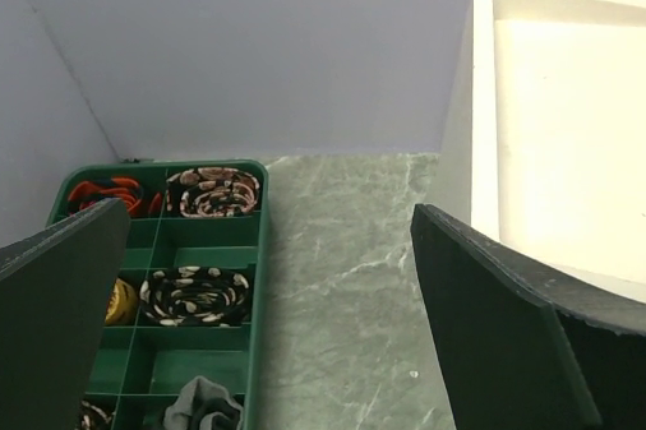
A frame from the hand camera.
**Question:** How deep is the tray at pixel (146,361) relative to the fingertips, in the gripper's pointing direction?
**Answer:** approx. 6.9 cm

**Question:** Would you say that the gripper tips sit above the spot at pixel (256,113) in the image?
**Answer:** no

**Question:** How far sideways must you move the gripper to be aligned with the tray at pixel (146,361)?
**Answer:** left by 13.4 cm

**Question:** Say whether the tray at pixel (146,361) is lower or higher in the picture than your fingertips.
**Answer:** lower

